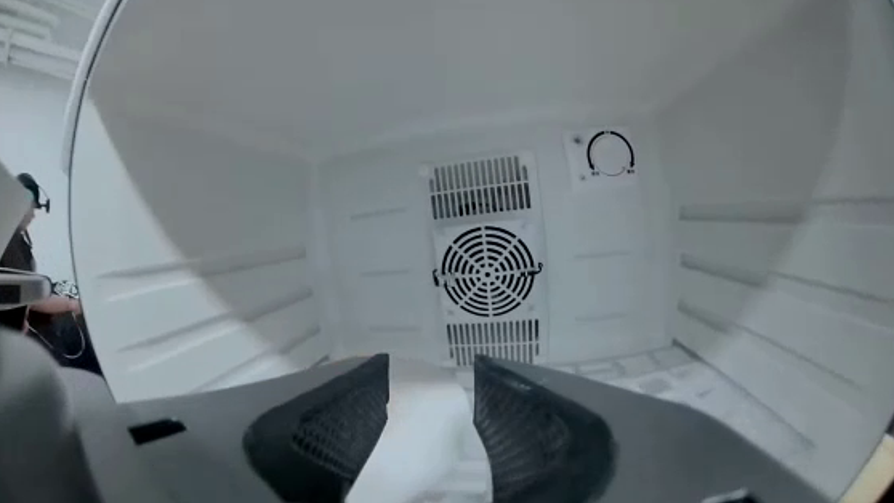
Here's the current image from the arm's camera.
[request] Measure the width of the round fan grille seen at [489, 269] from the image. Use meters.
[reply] That'd be about 0.084m.
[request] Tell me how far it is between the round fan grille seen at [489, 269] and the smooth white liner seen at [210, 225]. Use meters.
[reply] It's about 0.220m.
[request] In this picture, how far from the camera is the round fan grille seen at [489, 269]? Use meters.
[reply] 0.207m from the camera.
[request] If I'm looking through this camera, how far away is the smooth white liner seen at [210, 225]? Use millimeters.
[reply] Maybe 133mm.
